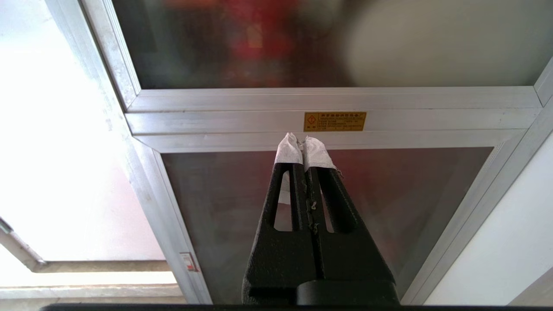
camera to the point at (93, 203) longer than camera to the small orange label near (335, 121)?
yes
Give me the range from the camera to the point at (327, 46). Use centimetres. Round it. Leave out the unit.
34
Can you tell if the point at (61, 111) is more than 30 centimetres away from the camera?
yes
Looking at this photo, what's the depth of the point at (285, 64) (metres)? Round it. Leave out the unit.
0.35
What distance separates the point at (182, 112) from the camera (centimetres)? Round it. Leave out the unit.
38
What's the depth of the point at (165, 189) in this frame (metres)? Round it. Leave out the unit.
0.49
